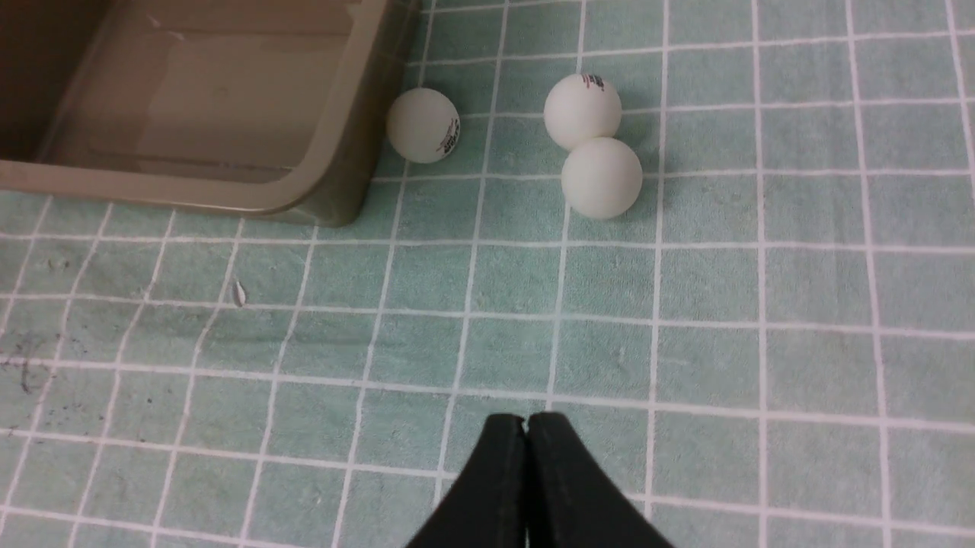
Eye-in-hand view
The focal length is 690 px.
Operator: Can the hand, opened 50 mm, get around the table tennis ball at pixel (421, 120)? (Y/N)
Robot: Y.
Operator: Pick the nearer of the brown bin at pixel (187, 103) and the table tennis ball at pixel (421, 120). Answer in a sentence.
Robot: The nearer to the camera, of the brown bin at pixel (187, 103) and the table tennis ball at pixel (421, 120), is the table tennis ball.
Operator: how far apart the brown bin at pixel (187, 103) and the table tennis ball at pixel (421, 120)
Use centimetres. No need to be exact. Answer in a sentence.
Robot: The 3D distance between the brown bin at pixel (187, 103) and the table tennis ball at pixel (421, 120) comes to 19 cm.
